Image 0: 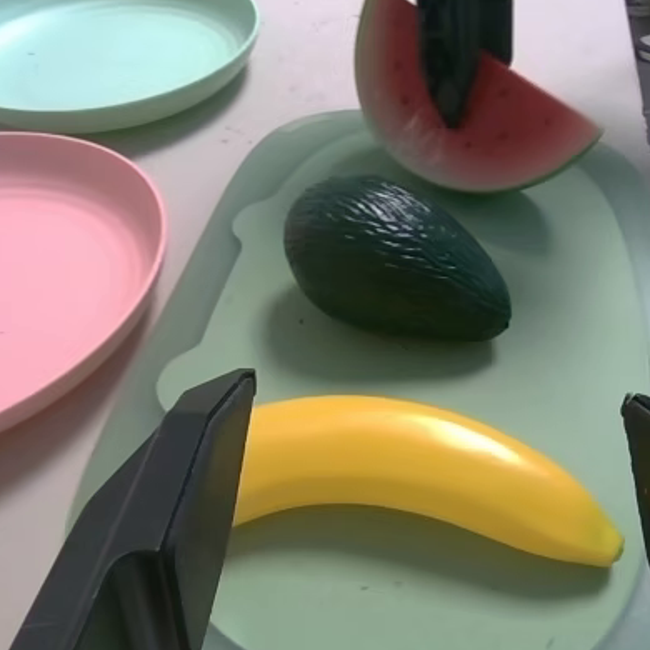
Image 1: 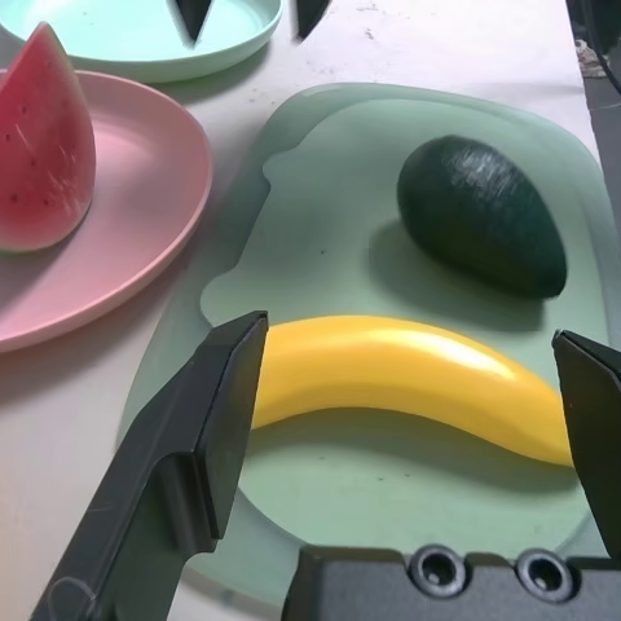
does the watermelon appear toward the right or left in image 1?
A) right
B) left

B

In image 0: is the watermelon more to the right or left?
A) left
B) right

B

